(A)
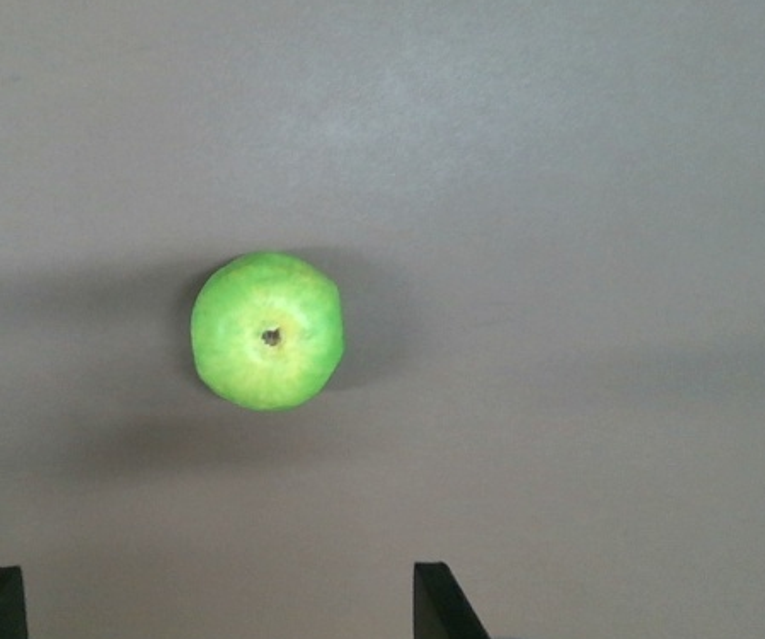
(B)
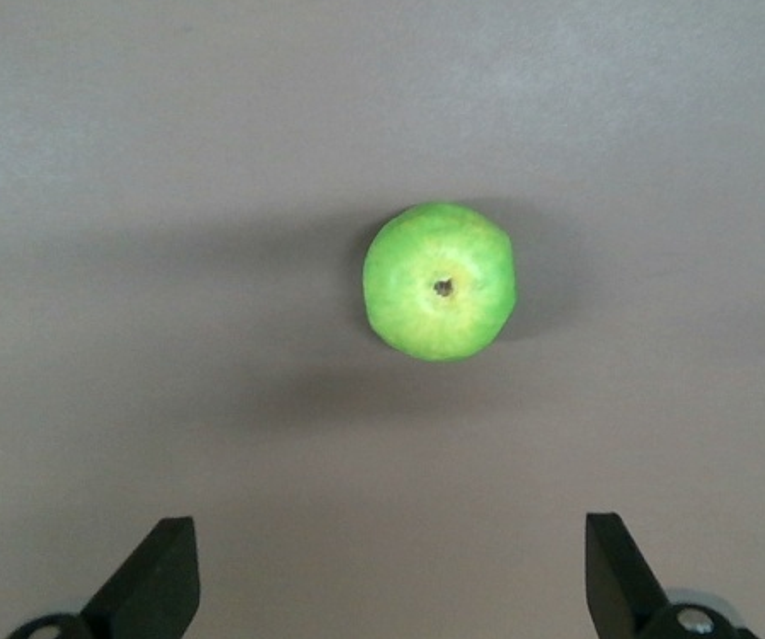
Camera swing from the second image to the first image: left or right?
Right

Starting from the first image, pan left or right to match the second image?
Left

